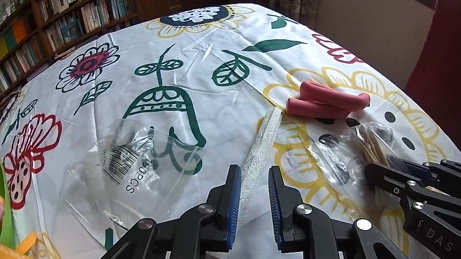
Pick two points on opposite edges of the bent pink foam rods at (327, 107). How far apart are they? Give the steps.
True size ≈ 3.2 cm
Edges: (325, 119), (331, 87)
Size in the image = √((331 - 325)² + (119 - 87)²) = 33 px
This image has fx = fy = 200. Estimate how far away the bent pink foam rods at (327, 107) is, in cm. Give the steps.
Distance from the camera = focal length · true size / size in the image = 200 · 3.2 / 33 = 19.4 cm
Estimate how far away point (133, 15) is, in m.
1.09
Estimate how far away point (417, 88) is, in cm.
57.8
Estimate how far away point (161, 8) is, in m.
1.32
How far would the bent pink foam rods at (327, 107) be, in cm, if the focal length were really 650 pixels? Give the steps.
Distance from the camera = focal length · true size / size in the image = 650 · 3.2 / 33 = 63.0 cm
